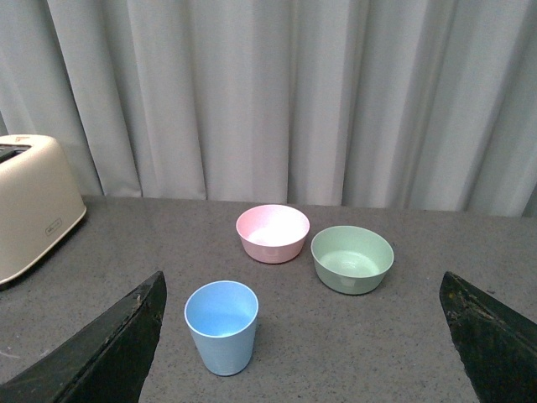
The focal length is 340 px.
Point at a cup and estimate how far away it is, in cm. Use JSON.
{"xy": [221, 311], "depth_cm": 40.0}
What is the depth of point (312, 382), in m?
0.364
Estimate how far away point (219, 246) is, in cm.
57.3
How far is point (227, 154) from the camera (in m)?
0.656
